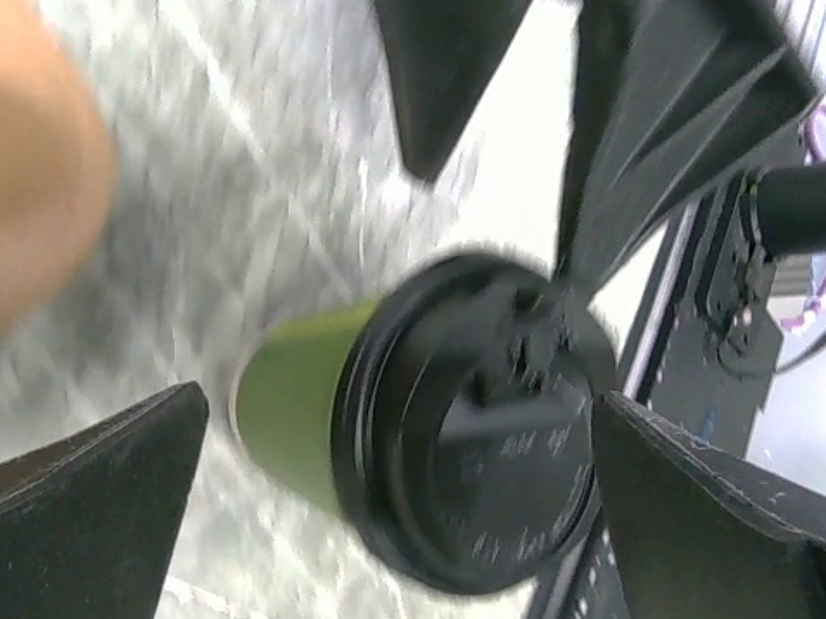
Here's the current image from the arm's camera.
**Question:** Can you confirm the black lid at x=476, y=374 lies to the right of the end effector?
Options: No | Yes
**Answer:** Yes

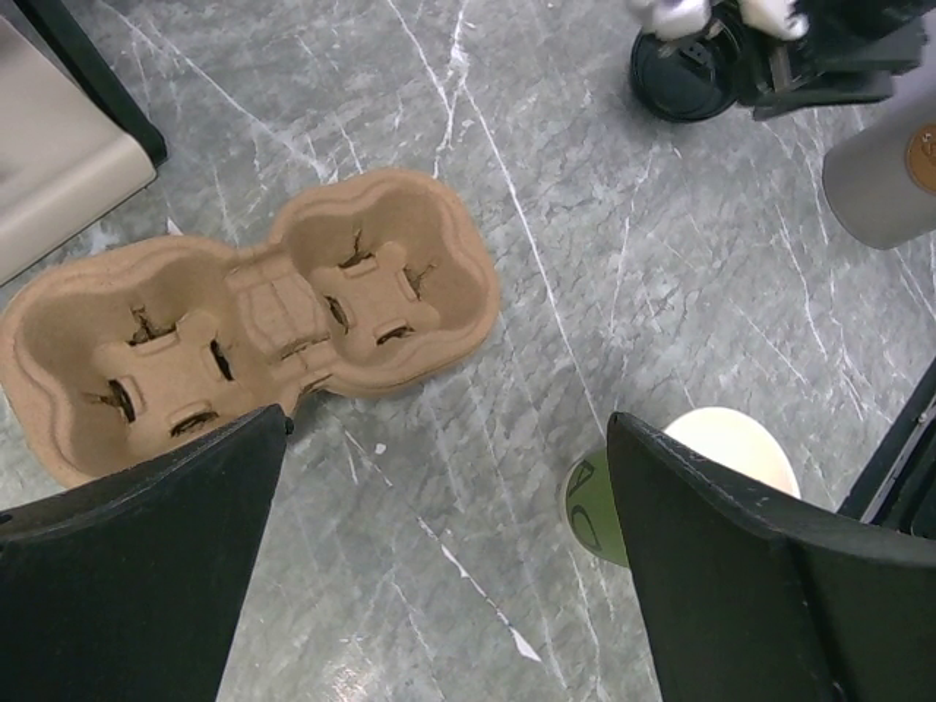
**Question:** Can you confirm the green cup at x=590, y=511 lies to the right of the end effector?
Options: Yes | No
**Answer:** Yes

